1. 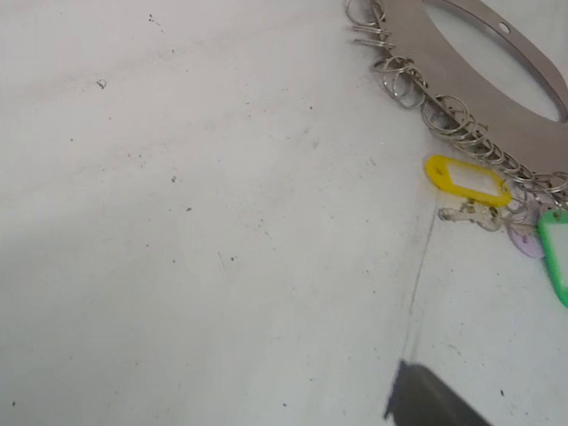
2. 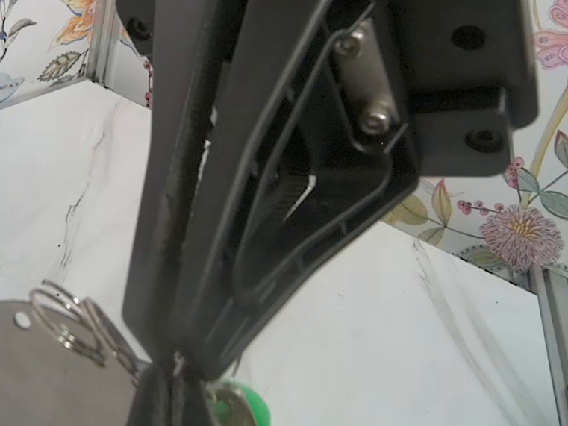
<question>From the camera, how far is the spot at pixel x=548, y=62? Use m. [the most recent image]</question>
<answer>Approximately 0.682 metres.</answer>
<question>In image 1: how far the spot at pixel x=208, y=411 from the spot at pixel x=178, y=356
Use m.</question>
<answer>Approximately 0.019 metres.</answer>
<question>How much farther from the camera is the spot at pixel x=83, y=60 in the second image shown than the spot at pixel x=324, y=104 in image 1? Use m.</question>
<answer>0.563 metres.</answer>
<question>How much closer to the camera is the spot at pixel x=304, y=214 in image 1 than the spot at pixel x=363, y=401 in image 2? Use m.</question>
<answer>0.242 metres.</answer>
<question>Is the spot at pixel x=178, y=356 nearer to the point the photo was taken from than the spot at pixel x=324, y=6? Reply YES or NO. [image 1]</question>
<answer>YES.</answer>
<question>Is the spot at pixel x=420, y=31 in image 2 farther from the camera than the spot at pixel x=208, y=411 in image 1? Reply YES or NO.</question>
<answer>NO.</answer>
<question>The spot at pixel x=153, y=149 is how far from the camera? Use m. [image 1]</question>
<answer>Approximately 0.213 metres.</answer>
